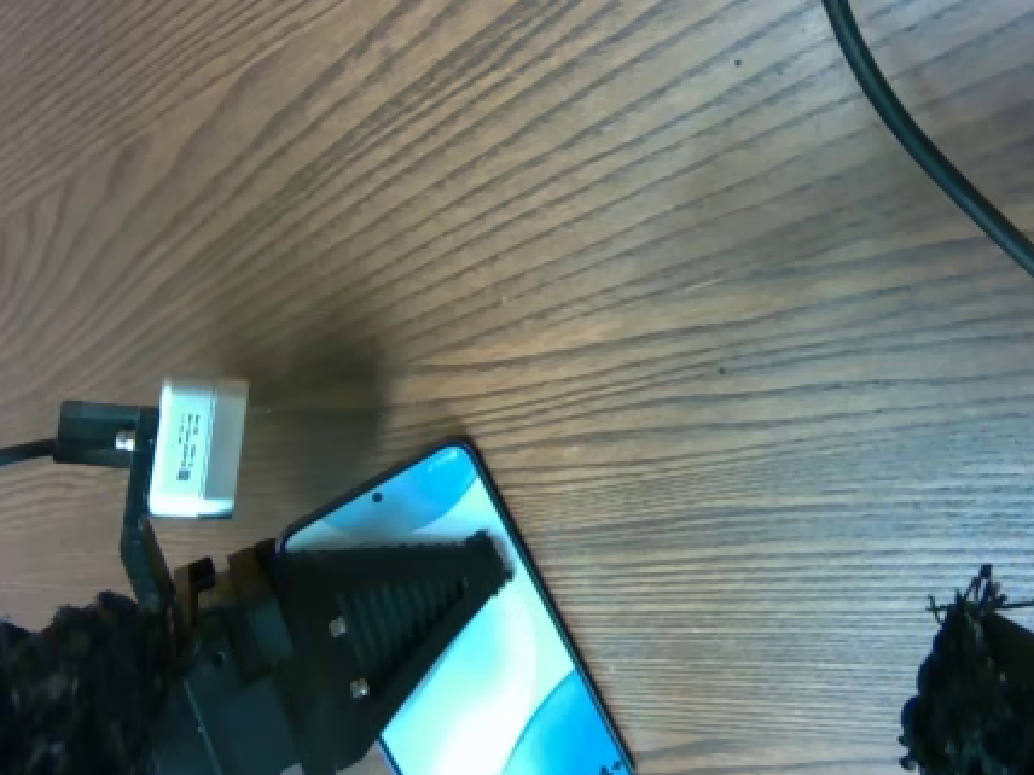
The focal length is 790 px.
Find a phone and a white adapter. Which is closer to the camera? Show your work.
Phone: at (501, 727), depth: about 28.8 cm
White adapter: at (194, 469), depth: about 22.0 cm
Compare the depths: 22.0 < 28.8
Closer to the camera: white adapter
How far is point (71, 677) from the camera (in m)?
0.075
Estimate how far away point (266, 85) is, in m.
0.278
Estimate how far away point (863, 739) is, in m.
0.258
